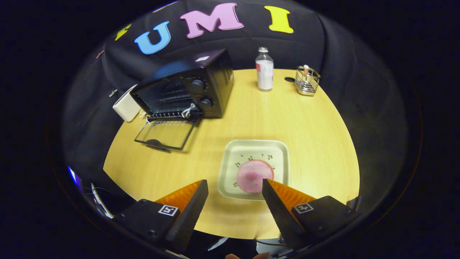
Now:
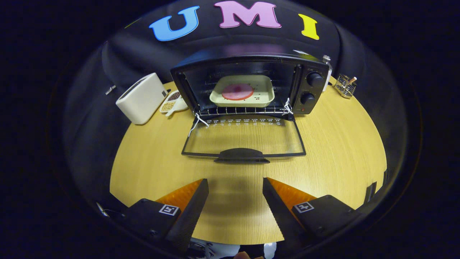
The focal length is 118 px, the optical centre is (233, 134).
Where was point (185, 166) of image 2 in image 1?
[140, 149]
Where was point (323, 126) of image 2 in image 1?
[239, 127]
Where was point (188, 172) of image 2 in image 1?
[140, 153]
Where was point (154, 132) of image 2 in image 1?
[134, 127]
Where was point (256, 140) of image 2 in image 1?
[174, 136]
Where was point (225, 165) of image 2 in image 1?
[154, 151]
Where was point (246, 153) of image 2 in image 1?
[157, 143]
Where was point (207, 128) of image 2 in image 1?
[156, 126]
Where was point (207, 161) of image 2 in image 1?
[148, 147]
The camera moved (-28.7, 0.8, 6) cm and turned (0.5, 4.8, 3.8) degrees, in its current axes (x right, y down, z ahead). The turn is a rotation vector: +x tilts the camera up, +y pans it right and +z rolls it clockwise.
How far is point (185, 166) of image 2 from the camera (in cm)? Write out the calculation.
In image 1: (140, 149)
Lens distortion: too large to triangulate
Depth ~ 27.8 cm
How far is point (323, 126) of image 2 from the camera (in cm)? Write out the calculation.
In image 1: (239, 127)
Lens distortion: too large to triangulate
Depth ~ 28.0 cm
